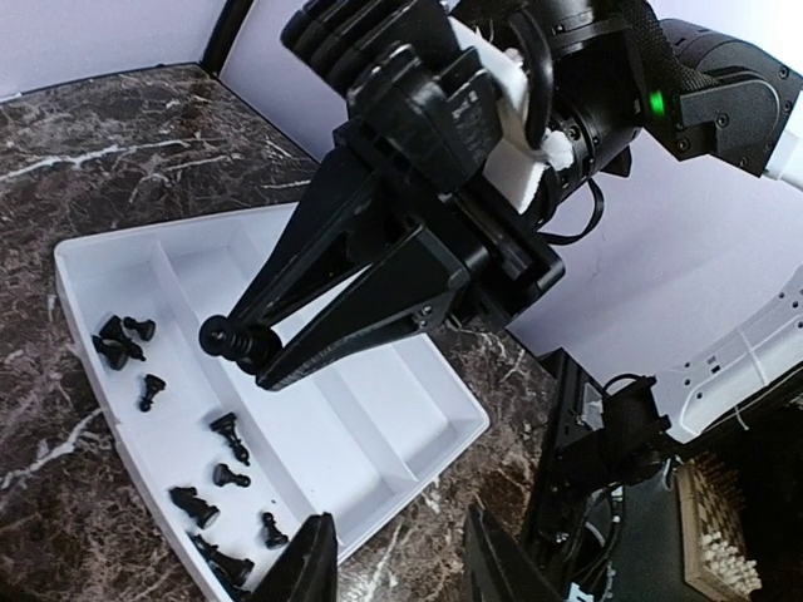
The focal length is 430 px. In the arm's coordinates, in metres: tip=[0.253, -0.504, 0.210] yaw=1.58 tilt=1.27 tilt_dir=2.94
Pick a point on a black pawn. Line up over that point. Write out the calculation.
Black pawn: pixel (185, 498)
Going straight down, the gripper lands at: (229, 584)
Error right in the picture: about -0.035 m
Error up in the picture: about 0.046 m
Picture right, in the arm's axes = (cos(yaw), sin(yaw)) = (cos(1.58), sin(1.58)) = (-0.009, 1.000)
Picture up, in the arm's axes = (-sin(yaw), cos(yaw)) = (-1.000, -0.009)
Move = error right * picture right + error up * picture up = -0.035 * (-0.009, 1.000) + 0.046 * (-1.000, -0.009) = (-0.046, -0.035) m
Target = tip + move = (0.253, -0.504) + (-0.046, -0.035) = (0.207, -0.539) m
Distance to move = sqrt((-0.046)^2 + (-0.035)^2) = 0.058 m
Already lined up (within 0.02 m)? 0.058 >= 0.02, so no
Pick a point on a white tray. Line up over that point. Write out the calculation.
White tray: pixel (346, 444)
Going straight down, the gripper lands at: (229, 584)
Error right in the picture: about 0.076 m
Error up in the picture: about 0.121 m
Picture right, in the arm's axes = (cos(yaw), sin(yaw)) = (cos(1.58), sin(1.58)) = (-0.009, 1.000)
Picture up, in the arm's axes = (-sin(yaw), cos(yaw)) = (-1.000, -0.009)
Move = error right * picture right + error up * picture up = 0.076 * (-0.009, 1.000) + 0.121 * (-1.000, -0.009) = (-0.122, 0.075) m
Target = tip + move = (0.253, -0.504) + (-0.122, 0.075) = (0.131, -0.429) m
Distance to move = sqrt((-0.122)^2 + 0.075^2) = 0.143 m
Already lined up (within 0.02 m)? 0.143 >= 0.02, so no
